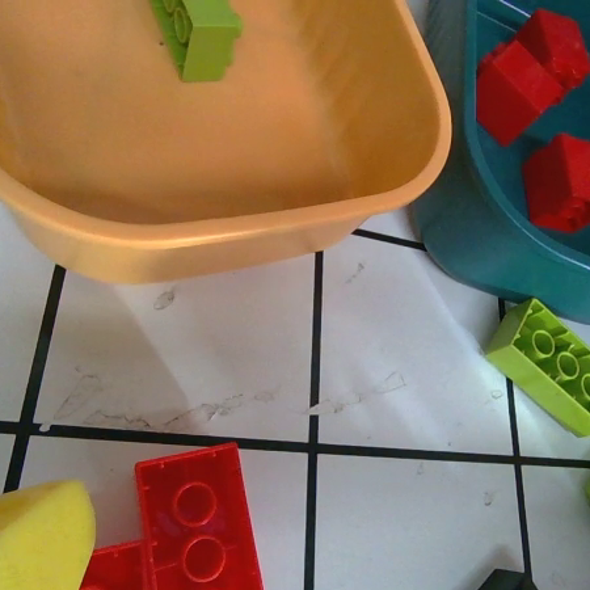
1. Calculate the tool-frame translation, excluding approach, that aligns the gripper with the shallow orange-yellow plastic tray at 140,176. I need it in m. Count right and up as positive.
[-0.081, 0.031]
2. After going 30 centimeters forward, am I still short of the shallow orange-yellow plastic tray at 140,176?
no
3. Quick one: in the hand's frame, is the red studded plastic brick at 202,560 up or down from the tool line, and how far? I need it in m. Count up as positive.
-0.062
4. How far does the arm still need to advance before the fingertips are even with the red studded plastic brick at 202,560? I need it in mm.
37
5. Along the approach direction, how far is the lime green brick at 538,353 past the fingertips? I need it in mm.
135
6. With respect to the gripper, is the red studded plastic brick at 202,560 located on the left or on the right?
left
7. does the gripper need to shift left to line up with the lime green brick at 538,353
no
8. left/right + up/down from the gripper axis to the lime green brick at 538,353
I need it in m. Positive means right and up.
[0.088, -0.046]
